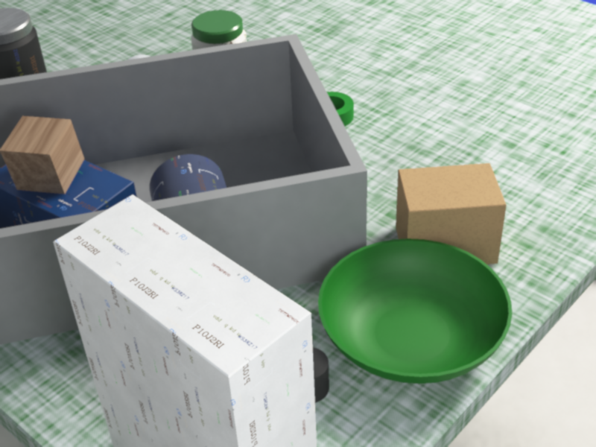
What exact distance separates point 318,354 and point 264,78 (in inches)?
14.52

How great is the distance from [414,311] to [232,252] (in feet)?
0.564

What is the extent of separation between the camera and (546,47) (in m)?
1.149

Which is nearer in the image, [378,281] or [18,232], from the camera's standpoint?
[18,232]

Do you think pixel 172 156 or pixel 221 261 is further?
pixel 172 156

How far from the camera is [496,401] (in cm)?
157.7

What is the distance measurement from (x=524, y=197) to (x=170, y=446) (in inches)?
19.45

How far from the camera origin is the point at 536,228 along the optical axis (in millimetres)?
876

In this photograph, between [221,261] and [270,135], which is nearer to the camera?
[221,261]

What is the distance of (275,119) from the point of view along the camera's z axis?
100.4 centimetres

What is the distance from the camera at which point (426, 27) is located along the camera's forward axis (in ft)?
3.946

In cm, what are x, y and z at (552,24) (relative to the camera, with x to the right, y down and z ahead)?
(34.8, -27.1, 119.5)

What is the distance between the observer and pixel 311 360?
51.3 cm

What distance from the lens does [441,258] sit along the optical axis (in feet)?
2.636

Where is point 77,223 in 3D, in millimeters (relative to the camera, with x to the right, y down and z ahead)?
(-182, 0, 722)

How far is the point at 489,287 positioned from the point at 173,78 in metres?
0.406

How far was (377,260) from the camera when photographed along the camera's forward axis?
2.648ft
